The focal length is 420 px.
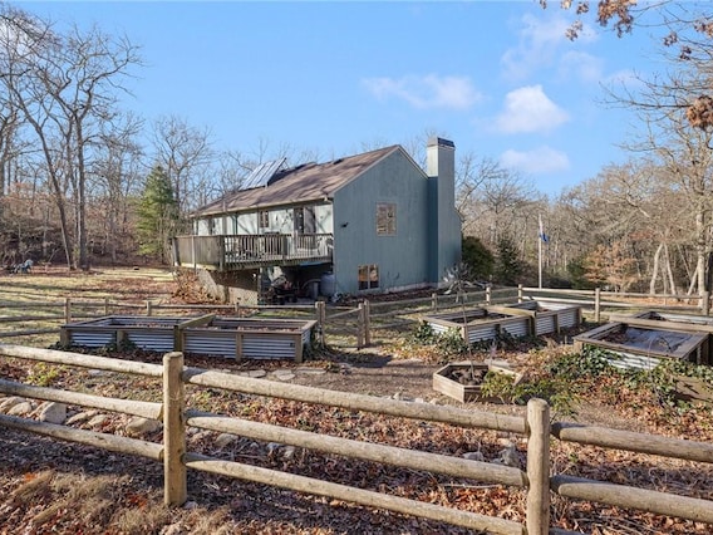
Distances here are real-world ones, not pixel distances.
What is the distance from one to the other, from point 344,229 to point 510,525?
16.6m

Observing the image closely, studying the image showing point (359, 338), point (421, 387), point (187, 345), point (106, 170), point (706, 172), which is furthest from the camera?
point (106, 170)

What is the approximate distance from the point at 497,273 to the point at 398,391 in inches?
942

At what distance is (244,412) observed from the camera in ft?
16.7

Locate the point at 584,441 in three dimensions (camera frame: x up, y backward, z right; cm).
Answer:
(-104, -257, 137)

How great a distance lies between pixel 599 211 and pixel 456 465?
117 feet

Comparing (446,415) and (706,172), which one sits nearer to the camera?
(446,415)

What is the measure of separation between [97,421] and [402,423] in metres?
3.38

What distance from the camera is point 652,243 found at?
3051 centimetres

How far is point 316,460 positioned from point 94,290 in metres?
19.3

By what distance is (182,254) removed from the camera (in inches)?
672

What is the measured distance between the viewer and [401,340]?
1117cm

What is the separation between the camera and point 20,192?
3561 centimetres

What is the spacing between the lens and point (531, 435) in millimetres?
2513

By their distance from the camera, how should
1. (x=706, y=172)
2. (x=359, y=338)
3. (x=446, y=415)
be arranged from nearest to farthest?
(x=446, y=415), (x=359, y=338), (x=706, y=172)

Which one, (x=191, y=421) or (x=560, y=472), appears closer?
(x=191, y=421)

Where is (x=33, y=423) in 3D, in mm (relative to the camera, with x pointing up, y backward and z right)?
(-1393, -3704, -2885)

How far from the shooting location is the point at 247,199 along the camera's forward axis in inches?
945

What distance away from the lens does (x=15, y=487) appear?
346cm

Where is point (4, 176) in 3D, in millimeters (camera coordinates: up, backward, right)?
(7648, -34754, -29539)

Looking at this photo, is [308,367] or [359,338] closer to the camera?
[308,367]

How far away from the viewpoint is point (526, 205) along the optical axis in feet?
140

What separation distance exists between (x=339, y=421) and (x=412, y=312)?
29.3 feet
